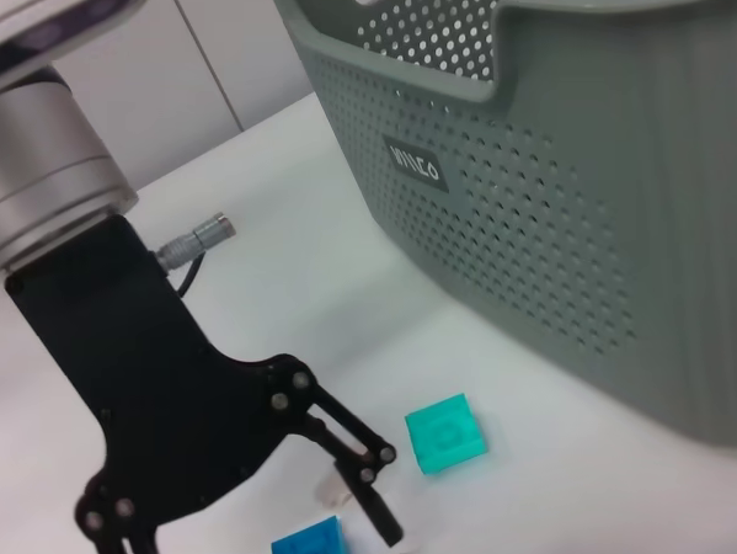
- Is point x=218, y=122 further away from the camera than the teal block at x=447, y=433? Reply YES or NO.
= YES
